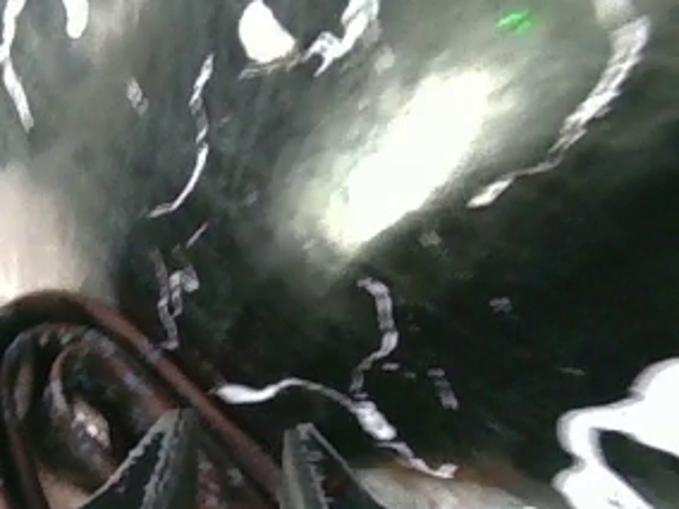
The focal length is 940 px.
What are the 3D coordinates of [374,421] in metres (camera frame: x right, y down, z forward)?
(0.005, 0.023, 0.130)

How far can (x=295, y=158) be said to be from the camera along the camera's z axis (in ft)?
0.347

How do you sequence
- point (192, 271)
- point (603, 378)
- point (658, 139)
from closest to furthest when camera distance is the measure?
point (658, 139) < point (603, 378) < point (192, 271)

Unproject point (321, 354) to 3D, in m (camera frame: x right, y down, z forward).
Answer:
(-0.003, 0.014, 0.129)

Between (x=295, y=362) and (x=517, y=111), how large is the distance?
0.210 ft

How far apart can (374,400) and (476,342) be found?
0.027m

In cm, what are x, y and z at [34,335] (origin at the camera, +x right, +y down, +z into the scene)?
(-5.4, 1.4, 16.0)

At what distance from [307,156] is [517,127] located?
2.9 cm

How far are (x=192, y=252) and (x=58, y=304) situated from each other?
0.042 metres

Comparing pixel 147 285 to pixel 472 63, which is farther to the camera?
pixel 147 285

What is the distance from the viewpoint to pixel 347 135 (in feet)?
0.320

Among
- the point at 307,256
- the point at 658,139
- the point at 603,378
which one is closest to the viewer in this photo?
the point at 658,139

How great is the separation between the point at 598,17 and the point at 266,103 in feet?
0.137

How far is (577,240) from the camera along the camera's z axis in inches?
3.37

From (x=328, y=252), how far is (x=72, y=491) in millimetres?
70

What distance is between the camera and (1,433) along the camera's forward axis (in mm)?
147

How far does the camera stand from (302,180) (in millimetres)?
108

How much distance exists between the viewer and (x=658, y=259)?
0.266ft

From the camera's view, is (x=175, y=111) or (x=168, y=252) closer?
(x=175, y=111)

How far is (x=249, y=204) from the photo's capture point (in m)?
0.118

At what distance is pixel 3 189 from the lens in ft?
0.561

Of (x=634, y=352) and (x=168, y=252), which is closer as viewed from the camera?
(x=634, y=352)

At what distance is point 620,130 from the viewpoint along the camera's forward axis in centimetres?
7.6
